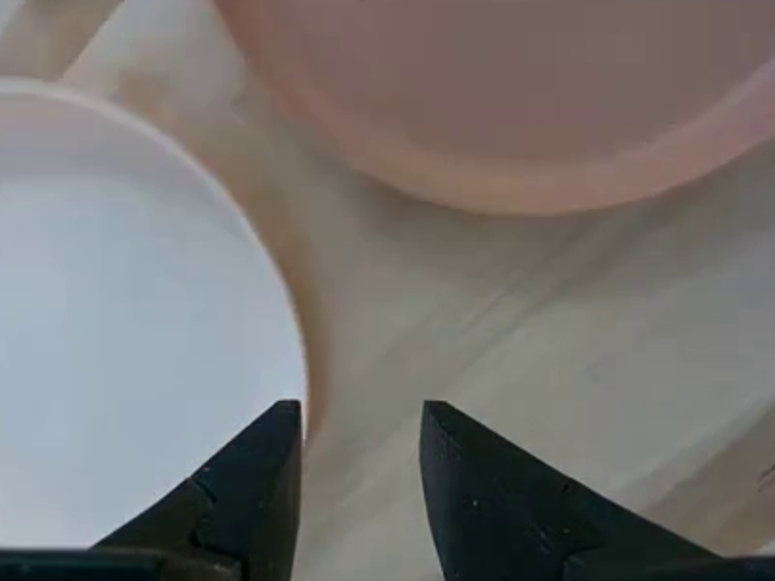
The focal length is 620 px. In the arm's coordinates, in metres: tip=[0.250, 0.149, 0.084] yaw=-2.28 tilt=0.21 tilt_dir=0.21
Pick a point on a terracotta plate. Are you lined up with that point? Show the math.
Terracotta plate: pixel (528, 92)
Spot straight below the gripper: (394, 316)
Gap right in the image: about 0.037 m
Gap up in the image: about 0.067 m
Image right, in the arm's axes = (cos(yaw), sin(yaw)) = (cos(-2.28), sin(-2.28)) = (-0.651, -0.759)
Image up, in the arm's axes = (-sin(yaw), cos(yaw)) = (0.759, -0.651)
Move = gap right * image right + gap up * image up = 0.037 * (-0.651, -0.759) + 0.067 * (0.759, -0.651) = (0.027, -0.072) m
Target = tip + move = (0.250, 0.149) + (0.027, -0.072) = (0.277, 0.077) m
Length of the move = sqrt(0.027^2 + (-0.072)^2) = 0.077 m
Lined up (within 0.02 m)? 0.077 >= 0.02, so no
